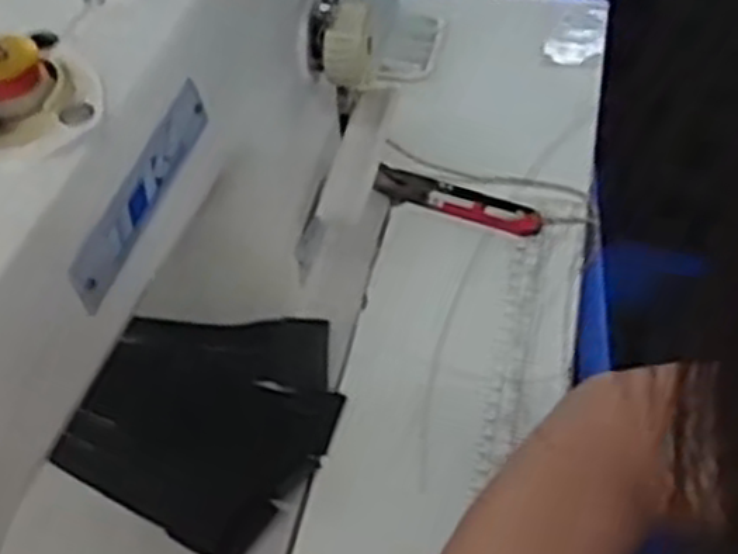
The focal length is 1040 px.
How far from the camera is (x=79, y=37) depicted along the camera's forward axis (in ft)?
1.174

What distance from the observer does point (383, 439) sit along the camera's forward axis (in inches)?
19.98

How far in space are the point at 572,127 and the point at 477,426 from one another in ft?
0.771

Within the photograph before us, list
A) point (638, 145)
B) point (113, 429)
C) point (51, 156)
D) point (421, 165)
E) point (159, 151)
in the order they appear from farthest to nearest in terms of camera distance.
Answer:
1. point (638, 145)
2. point (421, 165)
3. point (113, 429)
4. point (159, 151)
5. point (51, 156)

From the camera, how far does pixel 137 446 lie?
511 millimetres

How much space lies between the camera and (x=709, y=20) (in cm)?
88.7

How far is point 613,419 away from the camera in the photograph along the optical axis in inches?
16.74

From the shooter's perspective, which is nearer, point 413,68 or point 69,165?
point 69,165

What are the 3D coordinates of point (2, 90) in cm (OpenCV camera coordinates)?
(-11.6, -5.9, 32.7)

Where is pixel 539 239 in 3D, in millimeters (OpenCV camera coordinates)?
(98, -21, 601)

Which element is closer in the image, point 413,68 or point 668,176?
point 413,68

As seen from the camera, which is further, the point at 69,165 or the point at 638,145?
the point at 638,145

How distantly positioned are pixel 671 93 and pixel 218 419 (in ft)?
1.771

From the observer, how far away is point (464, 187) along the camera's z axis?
626 millimetres

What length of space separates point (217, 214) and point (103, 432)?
122mm

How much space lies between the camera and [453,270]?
1.935 ft

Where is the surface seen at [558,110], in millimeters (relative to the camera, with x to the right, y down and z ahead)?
(123, -108, 680)

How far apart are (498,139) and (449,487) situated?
0.252m

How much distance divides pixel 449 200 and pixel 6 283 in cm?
35.9

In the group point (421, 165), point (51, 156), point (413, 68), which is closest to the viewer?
point (51, 156)

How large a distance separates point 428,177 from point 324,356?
0.152 m

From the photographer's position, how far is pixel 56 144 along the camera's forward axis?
0.327 m

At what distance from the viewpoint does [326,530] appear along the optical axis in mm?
475
